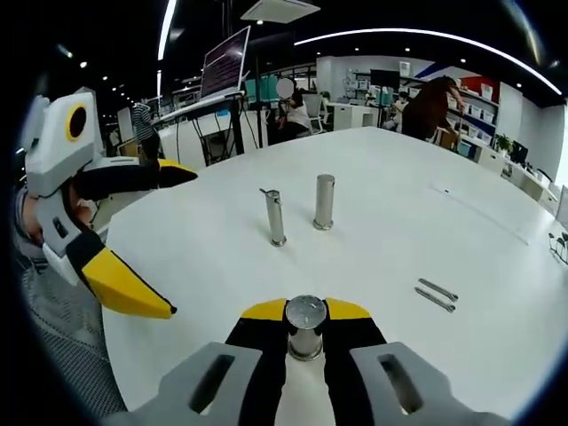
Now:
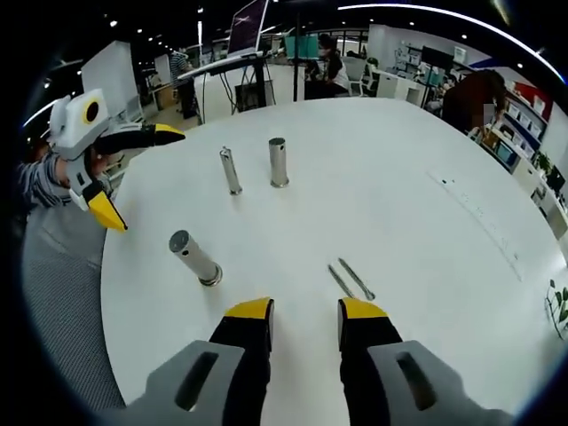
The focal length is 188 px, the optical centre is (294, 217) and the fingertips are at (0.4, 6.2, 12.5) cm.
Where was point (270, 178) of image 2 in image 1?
[313, 221]
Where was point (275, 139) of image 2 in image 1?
[323, 176]
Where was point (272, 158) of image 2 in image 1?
[320, 197]
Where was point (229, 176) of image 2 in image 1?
[274, 224]
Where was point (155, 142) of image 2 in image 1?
[159, 183]
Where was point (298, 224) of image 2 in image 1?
[367, 261]
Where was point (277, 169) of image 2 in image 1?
[324, 209]
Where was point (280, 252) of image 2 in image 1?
[367, 292]
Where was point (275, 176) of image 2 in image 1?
[322, 216]
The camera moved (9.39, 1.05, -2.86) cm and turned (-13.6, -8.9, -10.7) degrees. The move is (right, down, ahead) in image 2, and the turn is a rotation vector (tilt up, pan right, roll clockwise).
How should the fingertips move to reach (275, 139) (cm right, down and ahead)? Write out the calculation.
Match in image 1: (323, 176)
Lens distortion: small
With the camera's turn undone = (323, 176) rotated by (13.6, 8.9, 10.7) degrees = (370, 133)
Shift in x = 370 - 275 = 95 px
Pixels from centre = 370 - 294 = 76 px
Depth = (focal length · move right - pixels from centre · move ahead) / shift = (188 · 9.39 - 76 · (-2.86)) / 95 = (1765.32 - (-217.36)) / 95 = 1982.68 / 95 = 20.9 cm
Right of the camera ≈ -2.3 cm
Down from the camera ≈ -9.2 cm
Offset = (right, down, depth) - fingertips = (-2.3, -9.2, 20.9) - (0.4, 6.2, 12.5) = (-2.7, -15.4, 8.4) cm
Between the fingers? no
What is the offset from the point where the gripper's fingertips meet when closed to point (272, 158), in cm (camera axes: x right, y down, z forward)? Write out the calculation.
Match in image 1: (320, 197)
Lens distortion: small
With the camera's turn undone = (320, 197) rotated by (13.6, 8.9, 10.7) degrees = (361, 157)
Shift in x = 361 - 272 = 89 px
Pixels from centre = 361 - 294 = 67 px
Depth = (focal length · move right - pixels from centre · move ahead) / shift = (188 · 9.39 - 67 · (-2.86)) / 89 = (1765.32 - (-191.62)) / 89 = 1956.94 / 89 = 22.0 cm
Right of the camera ≈ -2.7 cm
Down from the camera ≈ -7.1 cm
Offset = (right, down, depth) - fingertips = (-2.7, -7.1, 22.0) - (0.4, 6.2, 12.5) = (-3.1, -13.3, 9.5) cm
Between the fingers? no
